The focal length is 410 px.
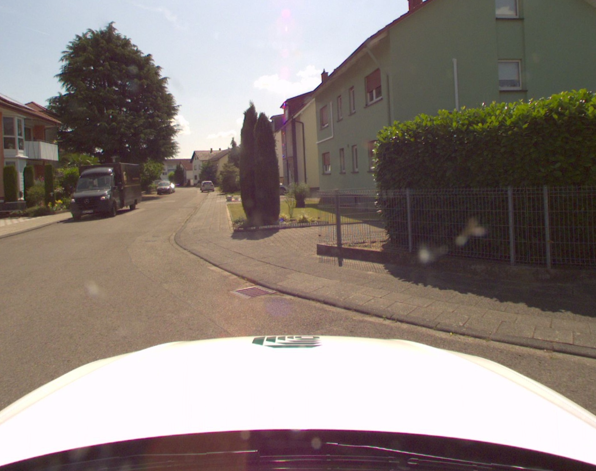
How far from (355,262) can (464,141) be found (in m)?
2.69

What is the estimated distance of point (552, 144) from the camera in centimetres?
554

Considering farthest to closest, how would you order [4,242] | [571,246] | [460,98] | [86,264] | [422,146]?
[460,98]
[4,242]
[86,264]
[422,146]
[571,246]

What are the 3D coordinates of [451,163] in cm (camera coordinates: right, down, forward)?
(237, -112, 641)

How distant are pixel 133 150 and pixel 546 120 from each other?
132 feet

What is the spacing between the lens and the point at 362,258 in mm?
7589

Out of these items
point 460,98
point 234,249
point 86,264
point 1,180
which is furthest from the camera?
point 1,180

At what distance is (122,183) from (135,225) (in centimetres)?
707

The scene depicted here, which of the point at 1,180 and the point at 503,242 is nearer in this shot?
the point at 503,242

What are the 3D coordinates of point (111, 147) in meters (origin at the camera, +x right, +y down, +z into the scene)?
(-17.85, -8.27, 37.68)

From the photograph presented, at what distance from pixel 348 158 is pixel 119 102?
1209 inches

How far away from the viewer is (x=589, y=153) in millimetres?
5403

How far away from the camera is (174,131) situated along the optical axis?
44.5 m

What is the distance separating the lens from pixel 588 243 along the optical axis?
5557 millimetres

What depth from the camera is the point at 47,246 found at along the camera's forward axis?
1109 centimetres

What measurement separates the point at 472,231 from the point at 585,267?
4.89ft

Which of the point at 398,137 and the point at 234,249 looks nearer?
the point at 398,137

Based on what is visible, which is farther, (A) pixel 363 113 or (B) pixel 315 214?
(A) pixel 363 113

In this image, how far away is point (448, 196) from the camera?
6566 millimetres

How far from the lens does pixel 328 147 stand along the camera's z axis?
78.5 ft

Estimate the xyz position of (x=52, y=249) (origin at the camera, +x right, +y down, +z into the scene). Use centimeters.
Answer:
(-640, 34, 1055)

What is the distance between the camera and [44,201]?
26.4m

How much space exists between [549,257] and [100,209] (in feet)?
63.1
